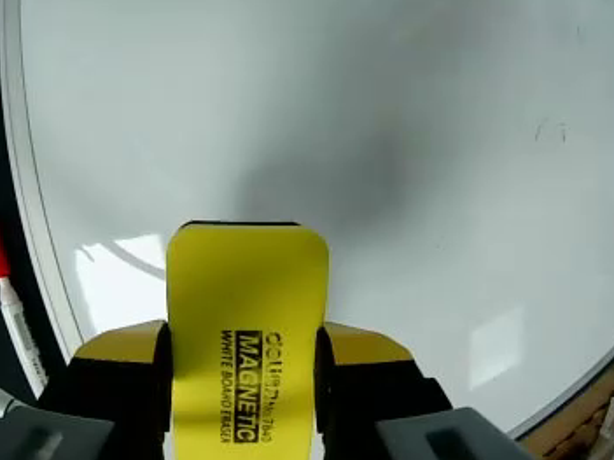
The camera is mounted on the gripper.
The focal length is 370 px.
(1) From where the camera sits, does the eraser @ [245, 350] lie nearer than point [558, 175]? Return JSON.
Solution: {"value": true}
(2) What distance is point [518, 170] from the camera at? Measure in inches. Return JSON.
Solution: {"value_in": 9.0}
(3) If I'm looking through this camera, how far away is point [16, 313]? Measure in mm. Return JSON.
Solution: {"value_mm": 170}
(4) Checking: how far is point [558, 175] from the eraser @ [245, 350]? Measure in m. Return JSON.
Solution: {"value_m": 0.264}
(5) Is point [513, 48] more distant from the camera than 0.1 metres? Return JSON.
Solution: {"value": true}
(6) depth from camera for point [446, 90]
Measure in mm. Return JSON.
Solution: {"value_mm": 208}
